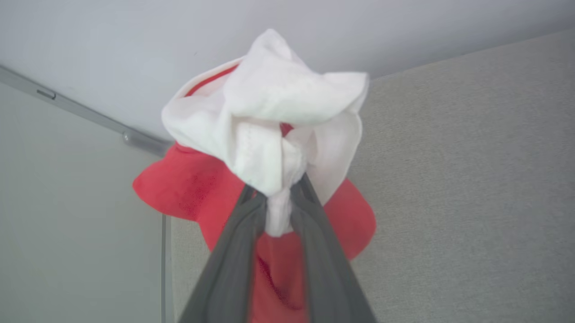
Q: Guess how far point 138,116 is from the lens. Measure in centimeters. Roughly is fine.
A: Roughly 64 cm.
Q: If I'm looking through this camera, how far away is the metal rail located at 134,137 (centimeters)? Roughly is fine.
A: Roughly 69 cm.
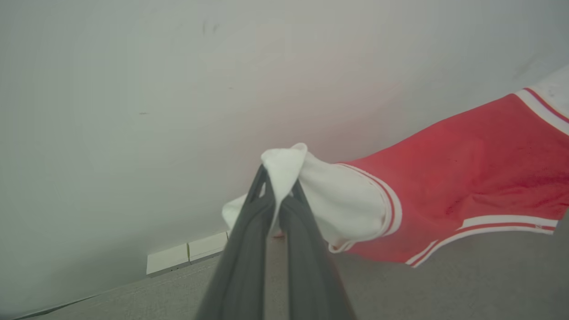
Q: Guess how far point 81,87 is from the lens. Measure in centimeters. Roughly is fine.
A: Roughly 26 cm.
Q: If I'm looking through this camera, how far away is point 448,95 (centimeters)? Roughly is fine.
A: Roughly 43 cm.
